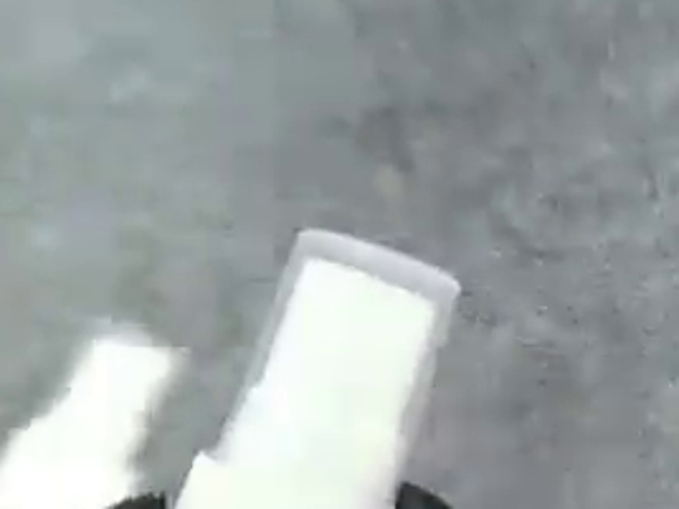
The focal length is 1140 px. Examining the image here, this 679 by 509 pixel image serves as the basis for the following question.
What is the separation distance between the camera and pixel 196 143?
0.738 ft

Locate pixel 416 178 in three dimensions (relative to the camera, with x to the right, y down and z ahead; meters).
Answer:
(0.015, -0.015, 0.222)

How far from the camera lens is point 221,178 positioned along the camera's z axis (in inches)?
8.81

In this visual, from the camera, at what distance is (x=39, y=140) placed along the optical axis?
22.7 centimetres

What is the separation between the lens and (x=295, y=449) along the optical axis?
4.83 inches

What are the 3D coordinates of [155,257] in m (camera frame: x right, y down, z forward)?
(-0.036, 0.001, 0.223)

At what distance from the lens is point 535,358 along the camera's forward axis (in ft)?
0.71

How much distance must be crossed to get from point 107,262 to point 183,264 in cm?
1.5

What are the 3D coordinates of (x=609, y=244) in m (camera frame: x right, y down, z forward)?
(0.051, -0.002, 0.218)

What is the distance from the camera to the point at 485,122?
222 millimetres

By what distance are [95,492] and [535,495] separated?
8.4 cm

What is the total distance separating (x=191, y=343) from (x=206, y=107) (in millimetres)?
46

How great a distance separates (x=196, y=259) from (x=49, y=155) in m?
0.04

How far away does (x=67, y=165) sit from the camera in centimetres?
22.6

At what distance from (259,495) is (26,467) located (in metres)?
0.11

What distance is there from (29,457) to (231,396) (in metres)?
0.04

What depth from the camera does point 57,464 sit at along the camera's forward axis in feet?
0.72

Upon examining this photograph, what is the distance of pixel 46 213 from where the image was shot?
0.738ft
